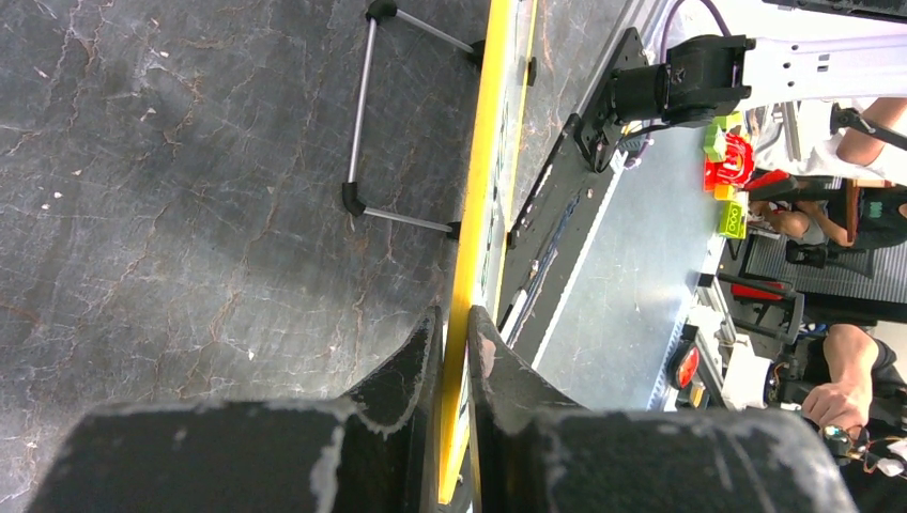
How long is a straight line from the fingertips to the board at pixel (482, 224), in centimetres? It measures 3 cm.
